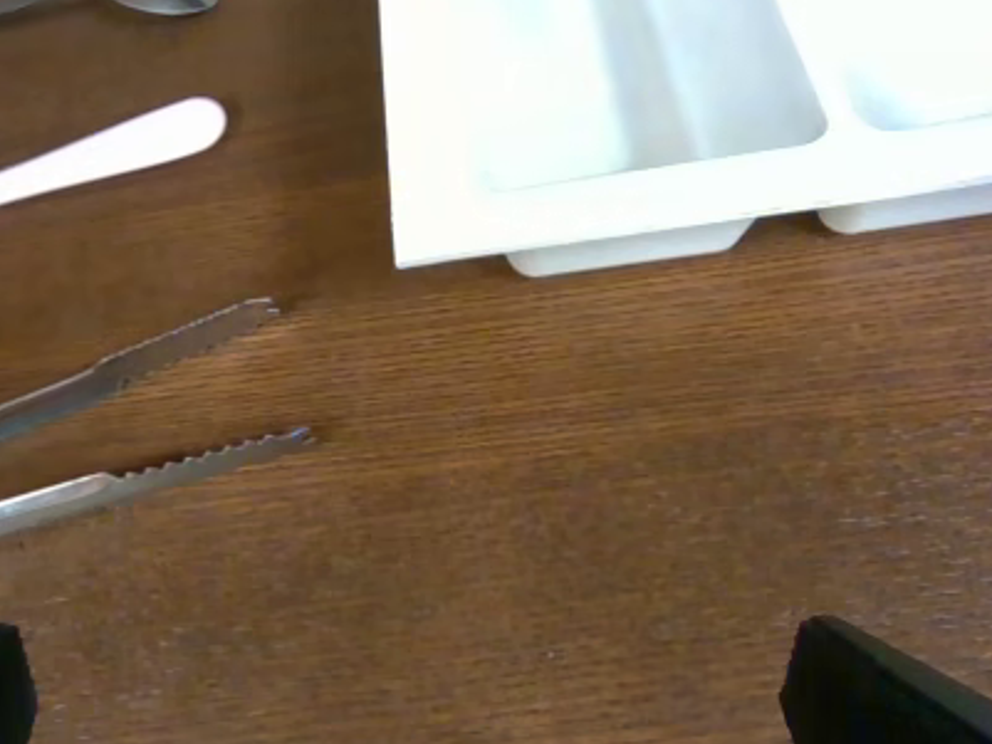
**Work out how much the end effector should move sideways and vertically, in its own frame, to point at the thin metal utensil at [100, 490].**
left by 79 mm; down by 42 mm

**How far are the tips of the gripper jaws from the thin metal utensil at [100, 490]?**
approx. 133 mm

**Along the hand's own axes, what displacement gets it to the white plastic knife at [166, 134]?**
left by 79 mm; up by 30 mm; forward by 193 mm

